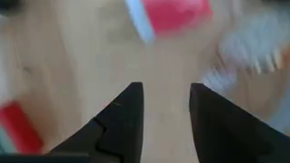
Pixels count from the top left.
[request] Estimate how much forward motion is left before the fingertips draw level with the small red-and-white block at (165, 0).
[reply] 0.032 m.
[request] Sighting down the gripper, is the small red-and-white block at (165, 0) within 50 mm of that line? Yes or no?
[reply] yes
